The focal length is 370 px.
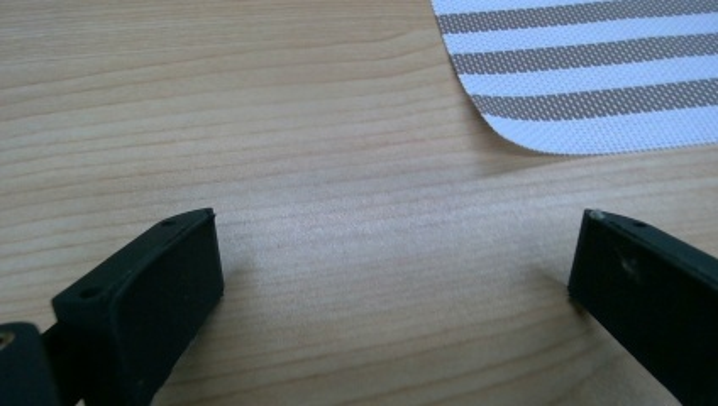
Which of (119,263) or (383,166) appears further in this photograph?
(383,166)

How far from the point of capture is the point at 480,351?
0.090 m

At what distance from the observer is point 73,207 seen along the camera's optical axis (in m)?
0.107

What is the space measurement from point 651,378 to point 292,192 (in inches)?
4.06

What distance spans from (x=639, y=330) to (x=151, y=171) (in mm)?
129

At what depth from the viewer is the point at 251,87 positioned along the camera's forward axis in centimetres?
12.8

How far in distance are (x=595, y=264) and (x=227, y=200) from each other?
95 mm

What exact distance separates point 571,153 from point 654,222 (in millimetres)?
30

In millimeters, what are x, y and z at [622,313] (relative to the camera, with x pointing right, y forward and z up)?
(52, 73, -22)

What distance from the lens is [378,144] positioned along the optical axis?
117 mm

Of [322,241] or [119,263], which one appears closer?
[119,263]

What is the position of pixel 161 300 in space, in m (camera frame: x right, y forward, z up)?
(-0.035, 0.064, -0.017)

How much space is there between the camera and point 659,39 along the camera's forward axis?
13.9 centimetres

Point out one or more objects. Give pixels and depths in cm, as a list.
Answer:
- striped placemat [595, 76]: 13.0 cm

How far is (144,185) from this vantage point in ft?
0.361

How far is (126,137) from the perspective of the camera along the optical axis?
11.8 cm

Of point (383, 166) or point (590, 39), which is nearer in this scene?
point (383, 166)

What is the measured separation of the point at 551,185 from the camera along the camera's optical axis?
4.36 inches
